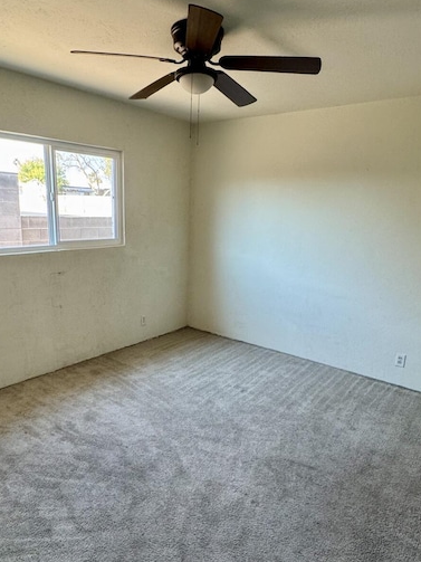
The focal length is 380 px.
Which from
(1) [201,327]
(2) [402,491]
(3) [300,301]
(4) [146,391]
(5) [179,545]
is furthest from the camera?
(1) [201,327]

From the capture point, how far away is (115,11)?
194cm

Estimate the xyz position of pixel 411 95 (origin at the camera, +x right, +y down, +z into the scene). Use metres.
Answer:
(1.58, -1.45, 3.11)

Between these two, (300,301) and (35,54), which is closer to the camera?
(35,54)

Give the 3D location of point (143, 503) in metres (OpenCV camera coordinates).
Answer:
(-0.35, 1.16, 1.91)

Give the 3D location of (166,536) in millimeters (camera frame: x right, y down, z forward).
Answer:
(-205, 1198, 1711)

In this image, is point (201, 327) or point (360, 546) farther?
point (201, 327)

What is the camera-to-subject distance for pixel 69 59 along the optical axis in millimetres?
2587

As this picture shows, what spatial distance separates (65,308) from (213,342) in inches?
67.0

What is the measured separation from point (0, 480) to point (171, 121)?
3.61m

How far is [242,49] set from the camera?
2.38 meters

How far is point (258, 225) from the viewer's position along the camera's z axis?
13.4ft

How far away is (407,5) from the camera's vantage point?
180 cm

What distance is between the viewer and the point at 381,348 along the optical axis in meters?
3.46

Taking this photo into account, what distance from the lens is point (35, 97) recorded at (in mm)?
3008

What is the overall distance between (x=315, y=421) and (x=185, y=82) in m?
2.37

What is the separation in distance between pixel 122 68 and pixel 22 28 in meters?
0.69

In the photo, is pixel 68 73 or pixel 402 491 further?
pixel 68 73

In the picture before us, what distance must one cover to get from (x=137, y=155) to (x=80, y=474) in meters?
2.95

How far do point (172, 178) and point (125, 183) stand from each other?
682 mm

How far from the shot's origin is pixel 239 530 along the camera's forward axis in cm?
177

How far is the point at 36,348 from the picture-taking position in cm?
327

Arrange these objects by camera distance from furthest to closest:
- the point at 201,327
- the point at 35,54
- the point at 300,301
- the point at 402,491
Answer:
the point at 201,327 → the point at 300,301 → the point at 35,54 → the point at 402,491
